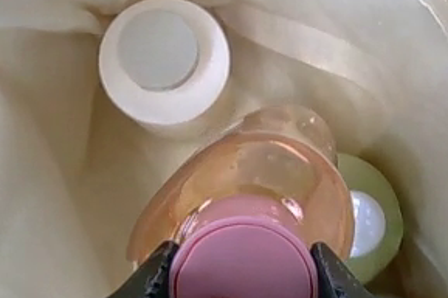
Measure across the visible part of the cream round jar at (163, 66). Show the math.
Physical size ≈ 6.7 cm
Edge pixels: (99, 66), (228, 66)
Size in pixels = 228 − 99 = 129 px
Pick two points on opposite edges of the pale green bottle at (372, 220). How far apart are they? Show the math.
Physical size ≈ 6.1 cm
Edge pixels: (368, 164), (377, 275)
Size in pixels = √((377 − 368)² + (275 − 164)²) = 111 px
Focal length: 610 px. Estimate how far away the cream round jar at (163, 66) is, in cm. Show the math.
Distance = focal length × physical size / size in pixels = 610 × 6.7 / 129 = 31.7 cm
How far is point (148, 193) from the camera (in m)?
0.42
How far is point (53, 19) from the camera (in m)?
0.28
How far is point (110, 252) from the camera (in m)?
0.36
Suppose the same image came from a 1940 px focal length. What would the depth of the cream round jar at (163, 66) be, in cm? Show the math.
Distance = focal length × physical size / size in pixels = 1940 × 6.7 / 129 = 100.8 cm
